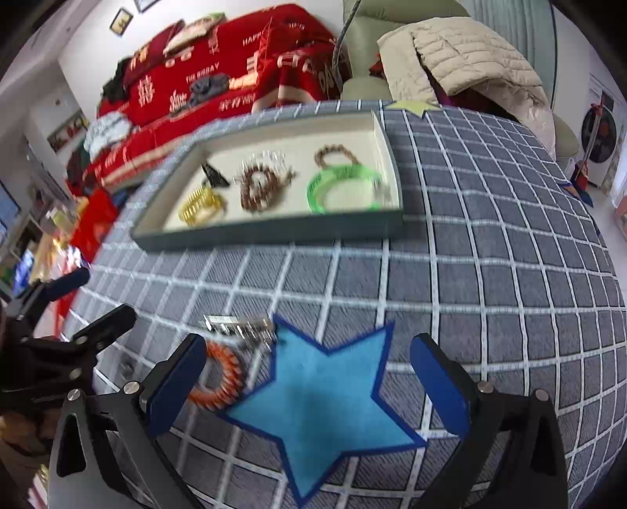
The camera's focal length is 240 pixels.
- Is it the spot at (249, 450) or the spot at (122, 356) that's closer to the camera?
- The spot at (249, 450)
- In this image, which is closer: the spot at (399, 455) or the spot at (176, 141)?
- The spot at (399, 455)
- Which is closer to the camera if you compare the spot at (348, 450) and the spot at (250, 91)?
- The spot at (348, 450)
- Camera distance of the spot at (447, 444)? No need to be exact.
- 4 in
